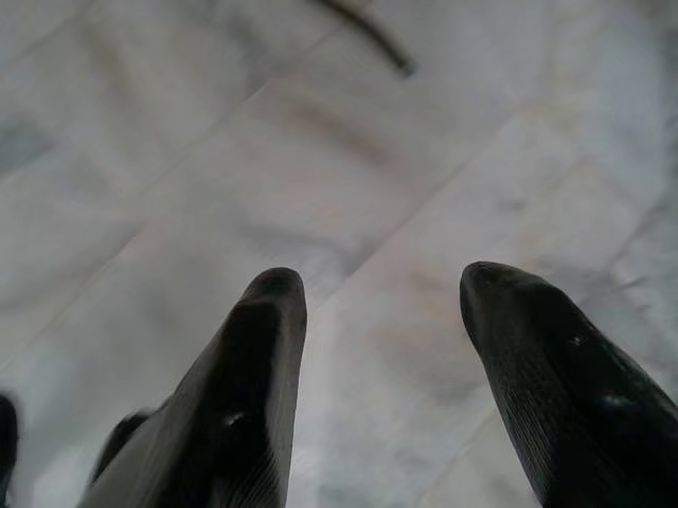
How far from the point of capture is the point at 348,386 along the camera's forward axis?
2.170ft

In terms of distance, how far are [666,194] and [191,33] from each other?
0.974 metres

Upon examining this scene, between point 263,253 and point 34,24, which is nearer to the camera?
point 263,253

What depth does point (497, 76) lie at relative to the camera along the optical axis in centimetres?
82.1

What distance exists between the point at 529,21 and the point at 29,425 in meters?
1.091

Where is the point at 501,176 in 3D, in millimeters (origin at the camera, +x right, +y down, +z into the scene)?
(303, -139, 797)

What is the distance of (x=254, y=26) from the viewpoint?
0.803 m

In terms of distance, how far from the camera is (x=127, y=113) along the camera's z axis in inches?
30.28

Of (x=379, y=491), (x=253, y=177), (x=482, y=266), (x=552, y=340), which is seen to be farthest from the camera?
(x=253, y=177)

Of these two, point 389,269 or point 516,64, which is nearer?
point 389,269

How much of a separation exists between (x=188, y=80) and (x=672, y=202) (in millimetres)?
966

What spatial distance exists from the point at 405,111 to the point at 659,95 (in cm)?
54.1

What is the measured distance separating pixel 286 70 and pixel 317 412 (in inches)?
23.69

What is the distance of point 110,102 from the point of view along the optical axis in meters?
0.773

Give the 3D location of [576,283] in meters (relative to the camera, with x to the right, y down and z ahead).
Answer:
(0.444, 0.060, 0.796)

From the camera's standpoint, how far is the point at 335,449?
25.42 inches

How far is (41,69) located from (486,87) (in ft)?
2.708

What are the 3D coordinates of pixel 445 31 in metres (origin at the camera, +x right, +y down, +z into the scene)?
(0.206, -0.423, 0.822)

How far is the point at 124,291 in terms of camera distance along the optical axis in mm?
629

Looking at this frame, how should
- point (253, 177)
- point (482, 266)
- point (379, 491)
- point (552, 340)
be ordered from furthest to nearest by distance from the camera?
point (253, 177)
point (379, 491)
point (482, 266)
point (552, 340)

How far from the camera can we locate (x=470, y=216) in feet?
2.562

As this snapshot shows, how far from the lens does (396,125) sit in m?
0.794
